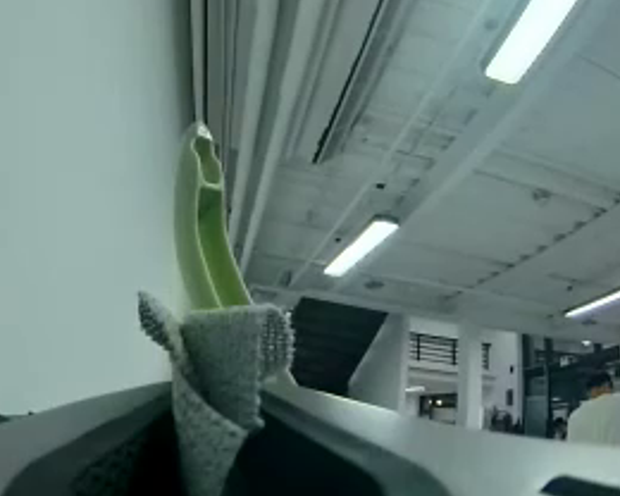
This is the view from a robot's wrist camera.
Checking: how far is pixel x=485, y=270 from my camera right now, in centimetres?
Approximately 394.4 centimetres
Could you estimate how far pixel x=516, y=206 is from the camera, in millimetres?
Approximately 2883 millimetres
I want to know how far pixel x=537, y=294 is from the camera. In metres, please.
Approximately 4.372 metres
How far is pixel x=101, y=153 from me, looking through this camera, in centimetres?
Approximately 83.0 centimetres
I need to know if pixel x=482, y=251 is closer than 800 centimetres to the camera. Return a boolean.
True
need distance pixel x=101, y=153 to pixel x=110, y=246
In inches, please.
Approximately 14.3 inches
